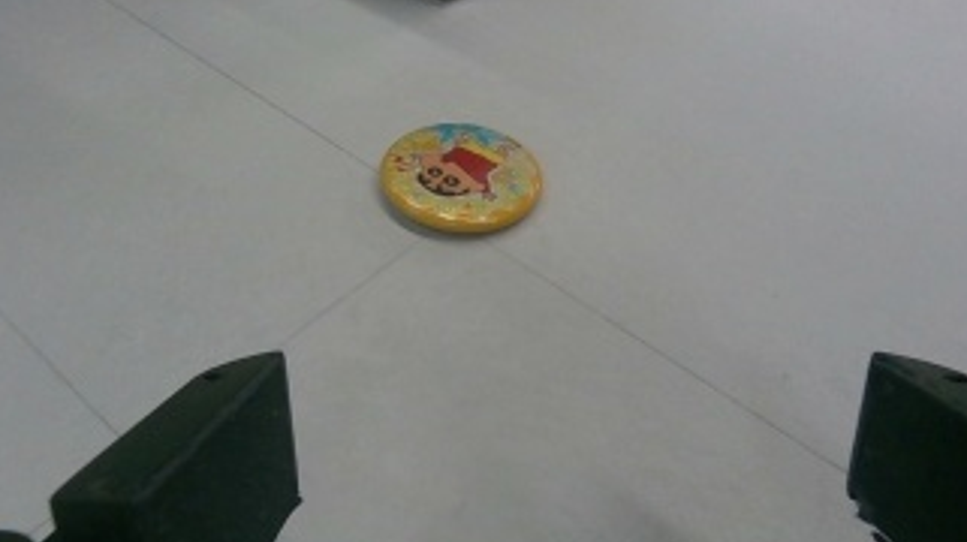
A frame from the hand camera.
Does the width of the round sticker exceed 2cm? Yes.
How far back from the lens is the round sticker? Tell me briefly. Around 17.4cm.
